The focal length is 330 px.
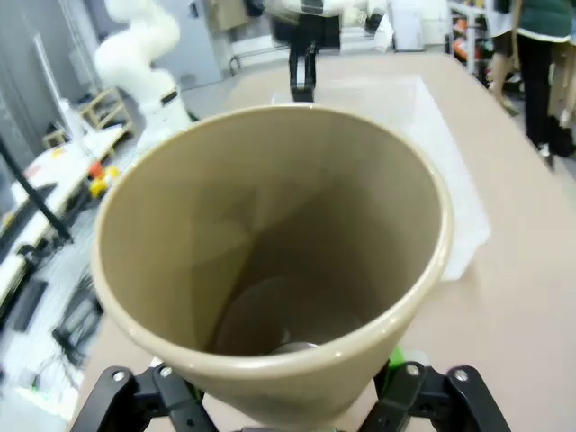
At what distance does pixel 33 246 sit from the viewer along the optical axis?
0.69 meters

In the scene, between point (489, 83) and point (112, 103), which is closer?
point (489, 83)

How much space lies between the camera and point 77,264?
2.207 ft

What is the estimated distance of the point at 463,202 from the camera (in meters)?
0.28

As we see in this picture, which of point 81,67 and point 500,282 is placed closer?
point 500,282

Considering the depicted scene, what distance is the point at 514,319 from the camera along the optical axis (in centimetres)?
24.6

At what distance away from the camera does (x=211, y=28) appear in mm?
3246

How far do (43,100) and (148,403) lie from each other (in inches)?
130.36

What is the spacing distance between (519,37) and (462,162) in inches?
62.26

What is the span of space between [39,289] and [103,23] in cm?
470.0

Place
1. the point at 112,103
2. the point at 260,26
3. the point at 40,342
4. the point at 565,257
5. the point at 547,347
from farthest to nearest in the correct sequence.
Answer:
the point at 260,26
the point at 112,103
the point at 40,342
the point at 565,257
the point at 547,347

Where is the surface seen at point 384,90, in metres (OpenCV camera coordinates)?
(0.133, -0.191, 0.416)

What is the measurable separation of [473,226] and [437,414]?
0.21m

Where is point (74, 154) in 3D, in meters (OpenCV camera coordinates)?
(-0.820, -0.280, 1.039)

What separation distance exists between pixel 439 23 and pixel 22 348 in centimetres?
425.3

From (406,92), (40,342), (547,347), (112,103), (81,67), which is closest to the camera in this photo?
(547,347)

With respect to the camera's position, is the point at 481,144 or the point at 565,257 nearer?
the point at 565,257

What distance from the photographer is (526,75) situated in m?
1.26

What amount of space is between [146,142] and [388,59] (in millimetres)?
686

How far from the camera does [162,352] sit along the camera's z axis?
53 millimetres

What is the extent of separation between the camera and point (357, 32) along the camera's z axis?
325.0cm

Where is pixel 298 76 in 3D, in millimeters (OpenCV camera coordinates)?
(11, -182, 365)

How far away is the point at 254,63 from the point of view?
3.75m
